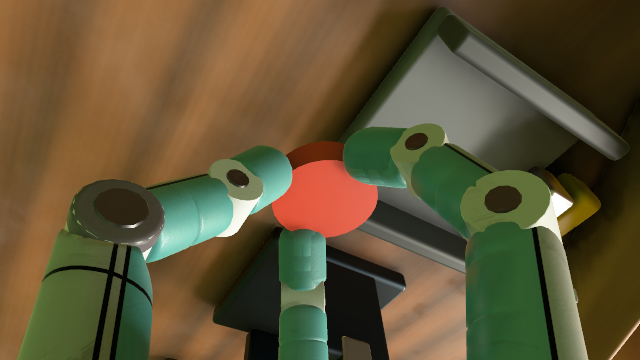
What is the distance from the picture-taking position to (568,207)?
0.699 feet

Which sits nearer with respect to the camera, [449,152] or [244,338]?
[449,152]

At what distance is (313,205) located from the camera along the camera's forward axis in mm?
119

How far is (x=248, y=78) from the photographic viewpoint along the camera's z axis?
0.198 meters

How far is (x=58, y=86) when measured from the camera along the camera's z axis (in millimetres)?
197

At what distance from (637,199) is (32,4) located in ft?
1.033

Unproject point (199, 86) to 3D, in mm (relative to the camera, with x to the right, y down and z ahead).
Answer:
(-61, -47, 200)

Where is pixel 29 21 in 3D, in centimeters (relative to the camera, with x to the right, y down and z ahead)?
(-13.1, -7.1, 17.7)

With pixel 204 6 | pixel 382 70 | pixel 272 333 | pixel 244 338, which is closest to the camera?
pixel 204 6

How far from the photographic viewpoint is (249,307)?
0.967 ft

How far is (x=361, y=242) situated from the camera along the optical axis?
0.277 metres

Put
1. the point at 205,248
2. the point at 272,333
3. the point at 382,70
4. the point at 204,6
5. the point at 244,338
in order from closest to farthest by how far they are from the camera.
the point at 204,6, the point at 382,70, the point at 205,248, the point at 272,333, the point at 244,338

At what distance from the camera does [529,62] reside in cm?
19.9

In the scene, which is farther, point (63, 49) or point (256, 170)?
point (63, 49)

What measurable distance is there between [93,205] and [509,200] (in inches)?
2.77

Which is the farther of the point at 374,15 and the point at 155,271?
the point at 155,271

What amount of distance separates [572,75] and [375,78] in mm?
102

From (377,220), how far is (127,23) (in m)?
0.155

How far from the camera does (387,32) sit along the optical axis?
7.35 inches

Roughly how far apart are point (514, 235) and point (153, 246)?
0.063 meters

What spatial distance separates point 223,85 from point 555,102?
154mm

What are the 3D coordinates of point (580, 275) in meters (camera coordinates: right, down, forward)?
(0.178, 0.065, 0.270)

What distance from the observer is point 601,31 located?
7.49 inches
